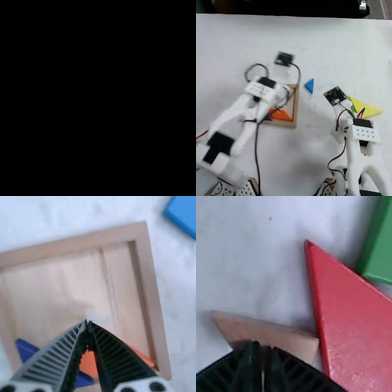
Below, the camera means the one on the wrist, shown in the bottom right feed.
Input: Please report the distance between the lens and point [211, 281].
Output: approximately 12.2 cm
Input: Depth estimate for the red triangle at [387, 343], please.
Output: approximately 12.8 cm
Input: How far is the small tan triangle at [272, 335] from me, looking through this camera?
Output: approximately 12.3 cm
